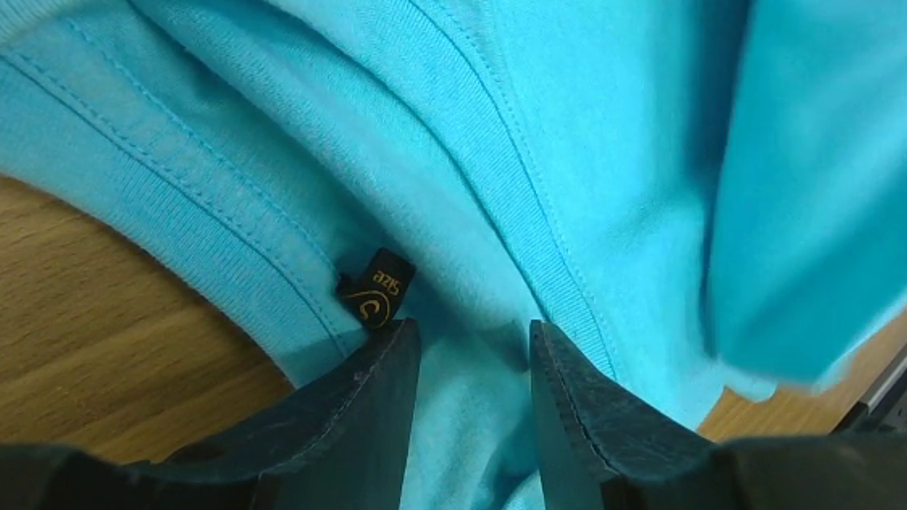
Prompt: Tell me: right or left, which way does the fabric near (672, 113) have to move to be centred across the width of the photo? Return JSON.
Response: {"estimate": "left"}

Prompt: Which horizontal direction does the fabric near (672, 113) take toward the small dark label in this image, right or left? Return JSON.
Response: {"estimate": "left"}

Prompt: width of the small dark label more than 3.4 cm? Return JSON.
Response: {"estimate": false}

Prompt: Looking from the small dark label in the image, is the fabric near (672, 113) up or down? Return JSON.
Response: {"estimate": "up"}

